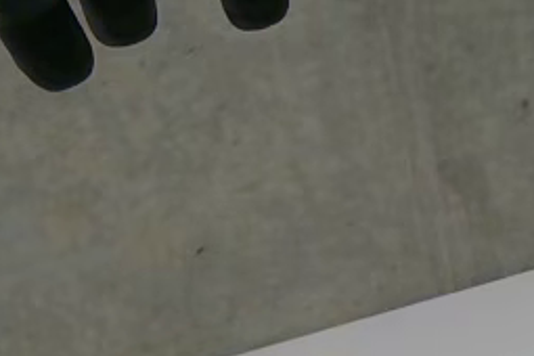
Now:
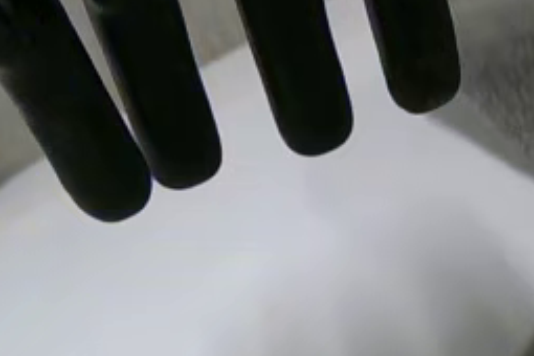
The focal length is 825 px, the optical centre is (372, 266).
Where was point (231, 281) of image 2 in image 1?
out of view
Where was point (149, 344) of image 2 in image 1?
out of view
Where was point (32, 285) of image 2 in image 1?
out of view
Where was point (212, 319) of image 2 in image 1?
out of view
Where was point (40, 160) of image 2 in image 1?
out of view
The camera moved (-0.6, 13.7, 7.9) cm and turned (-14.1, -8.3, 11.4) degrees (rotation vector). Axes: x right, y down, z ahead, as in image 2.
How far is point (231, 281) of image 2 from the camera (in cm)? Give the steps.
Same point in image 1: out of view, so can't triangulate
Estimated depth ~ 33.8 cm
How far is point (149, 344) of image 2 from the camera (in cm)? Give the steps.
Same point in image 1: out of view, so can't triangulate
Estimated depth ~ 33.0 cm
